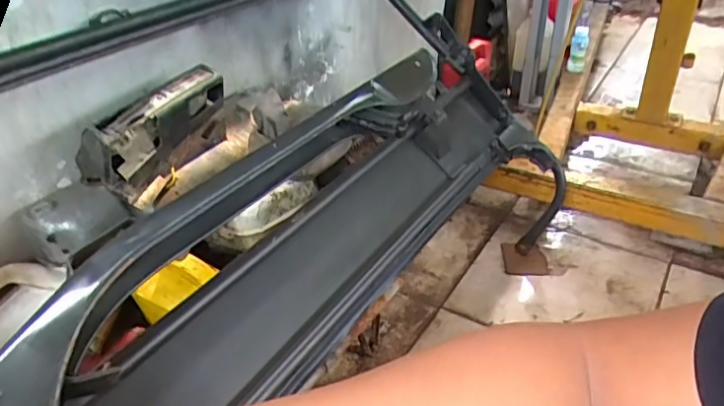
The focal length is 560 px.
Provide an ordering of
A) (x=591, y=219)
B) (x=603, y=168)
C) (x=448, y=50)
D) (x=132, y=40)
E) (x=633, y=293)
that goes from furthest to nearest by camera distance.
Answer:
1. (x=603, y=168)
2. (x=591, y=219)
3. (x=633, y=293)
4. (x=448, y=50)
5. (x=132, y=40)

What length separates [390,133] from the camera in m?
0.88

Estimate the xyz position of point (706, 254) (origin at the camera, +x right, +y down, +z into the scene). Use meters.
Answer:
(0.821, 0.123, 1.322)

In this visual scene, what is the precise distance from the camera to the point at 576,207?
134.6 cm

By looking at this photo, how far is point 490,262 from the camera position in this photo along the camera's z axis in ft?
4.32

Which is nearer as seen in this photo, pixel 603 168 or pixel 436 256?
pixel 436 256

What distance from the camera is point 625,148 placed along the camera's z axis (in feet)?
5.50

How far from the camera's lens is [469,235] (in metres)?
1.38

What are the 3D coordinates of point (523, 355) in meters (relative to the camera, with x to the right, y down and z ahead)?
(0.097, 0.092, 0.335)

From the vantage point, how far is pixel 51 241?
2.466 feet

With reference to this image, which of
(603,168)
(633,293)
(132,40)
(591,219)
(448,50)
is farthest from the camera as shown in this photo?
(603,168)

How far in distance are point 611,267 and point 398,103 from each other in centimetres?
73.9

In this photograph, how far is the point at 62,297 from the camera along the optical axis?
526 millimetres

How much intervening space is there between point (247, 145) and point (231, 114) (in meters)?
0.06

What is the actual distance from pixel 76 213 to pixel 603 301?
1.04 metres

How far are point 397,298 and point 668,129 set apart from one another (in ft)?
2.98

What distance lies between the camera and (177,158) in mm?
830

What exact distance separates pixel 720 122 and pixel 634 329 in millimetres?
1742

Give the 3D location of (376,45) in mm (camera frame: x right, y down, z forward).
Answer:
(32, -353, 1247)

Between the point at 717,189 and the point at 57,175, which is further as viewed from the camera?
the point at 717,189

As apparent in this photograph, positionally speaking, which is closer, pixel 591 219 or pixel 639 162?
pixel 591 219

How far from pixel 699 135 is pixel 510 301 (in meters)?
0.79

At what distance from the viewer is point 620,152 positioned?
5.514 ft
